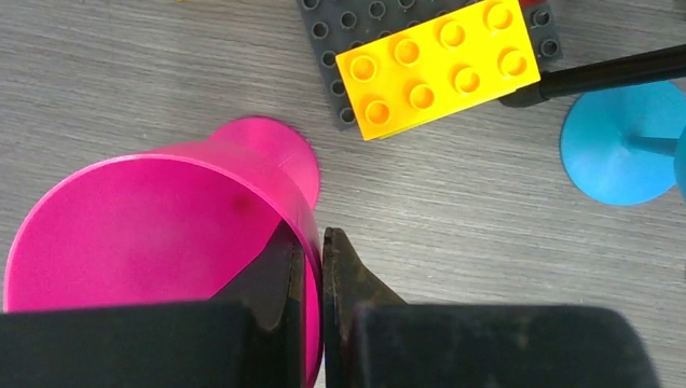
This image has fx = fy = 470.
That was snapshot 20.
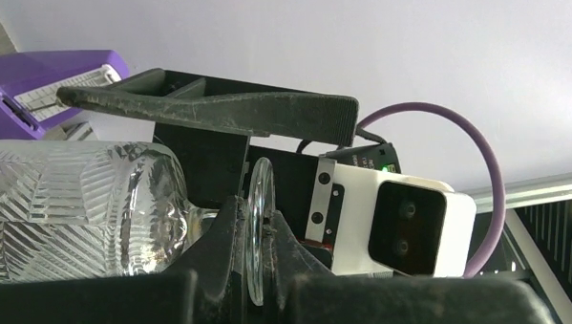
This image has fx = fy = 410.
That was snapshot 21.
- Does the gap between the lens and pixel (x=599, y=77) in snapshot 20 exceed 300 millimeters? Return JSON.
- {"estimate": false}
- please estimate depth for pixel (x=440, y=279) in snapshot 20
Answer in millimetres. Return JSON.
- {"estimate_mm": 288}
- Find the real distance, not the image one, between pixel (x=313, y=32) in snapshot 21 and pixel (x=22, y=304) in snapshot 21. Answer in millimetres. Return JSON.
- {"estimate_mm": 609}
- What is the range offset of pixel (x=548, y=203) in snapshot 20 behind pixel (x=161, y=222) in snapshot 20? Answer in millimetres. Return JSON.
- {"estimate_mm": 119}
